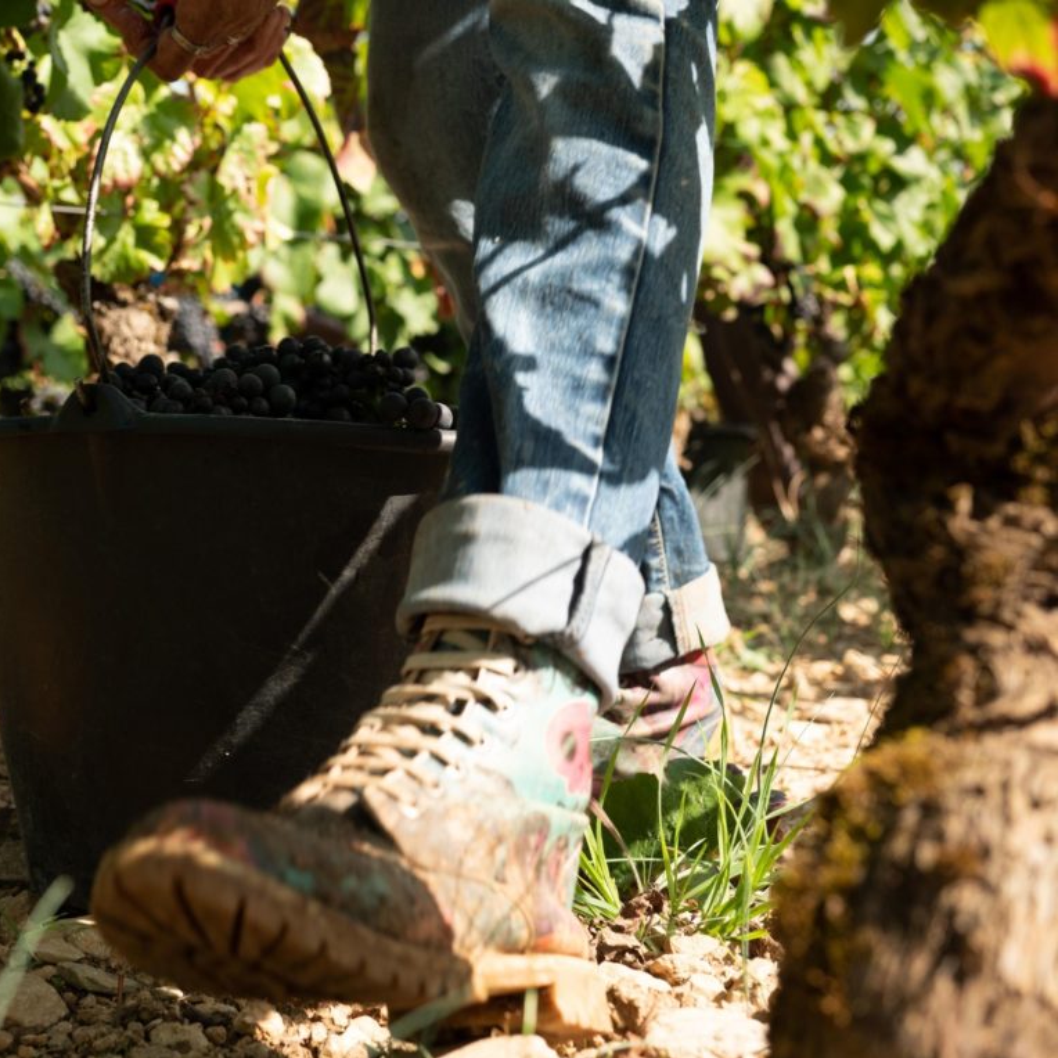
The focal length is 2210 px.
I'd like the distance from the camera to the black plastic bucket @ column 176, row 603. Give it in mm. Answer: 1309 millimeters.
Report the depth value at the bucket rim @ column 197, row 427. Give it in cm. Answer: 127.4 centimeters.
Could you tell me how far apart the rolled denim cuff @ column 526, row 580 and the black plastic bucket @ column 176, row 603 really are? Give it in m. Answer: 0.253 meters.
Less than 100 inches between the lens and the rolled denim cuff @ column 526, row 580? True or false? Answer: True.
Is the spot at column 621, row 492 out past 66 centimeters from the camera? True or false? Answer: True.
